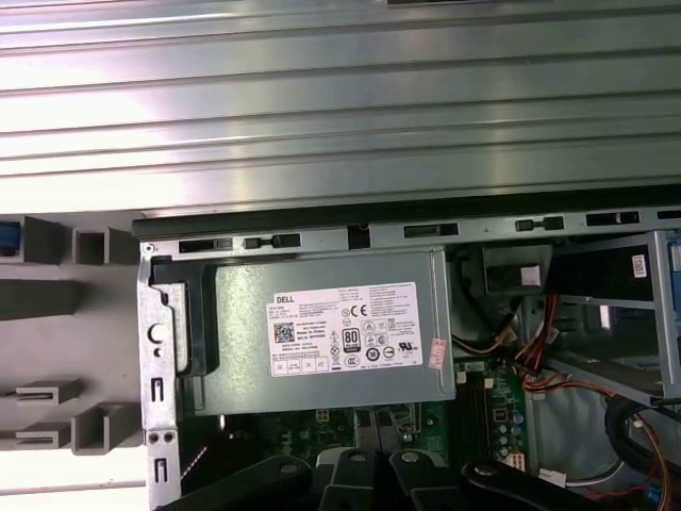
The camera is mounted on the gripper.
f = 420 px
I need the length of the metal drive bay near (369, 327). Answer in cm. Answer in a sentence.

End to end, the metal drive bay near (369, 327) spans about 7.7 cm.

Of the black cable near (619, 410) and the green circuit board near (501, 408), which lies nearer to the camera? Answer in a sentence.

In the depth comparison of the black cable near (619, 410) and the green circuit board near (501, 408), the closer one is the black cable.

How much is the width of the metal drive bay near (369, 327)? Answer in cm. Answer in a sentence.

The metal drive bay near (369, 327) measures 4.2 cm across.

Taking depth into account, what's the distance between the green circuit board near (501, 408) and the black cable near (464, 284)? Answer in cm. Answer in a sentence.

The straight-line distance between the green circuit board near (501, 408) and the black cable near (464, 284) is 10.7 cm.

